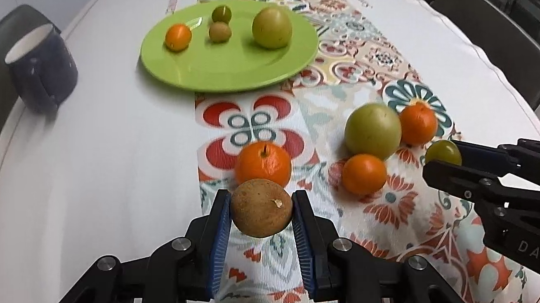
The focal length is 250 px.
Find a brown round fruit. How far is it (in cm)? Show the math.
Location: (260, 205)
Edges: (230, 208), (291, 208)
Size in the image = 291 - 230 = 61 px
Real size ≈ 2.6 cm
Distance from the camera = focal length · real size / size in the image = 250 · 2.6 / 61 = 10.7 cm
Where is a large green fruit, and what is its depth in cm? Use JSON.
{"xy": [372, 131], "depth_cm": 17.9}
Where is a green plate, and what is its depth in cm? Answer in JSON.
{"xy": [237, 64], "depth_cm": 27.5}
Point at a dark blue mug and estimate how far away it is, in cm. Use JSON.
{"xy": [56, 80], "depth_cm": 22.2}
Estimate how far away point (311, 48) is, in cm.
27.4
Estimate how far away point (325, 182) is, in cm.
19.3
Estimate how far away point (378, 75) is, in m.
0.28
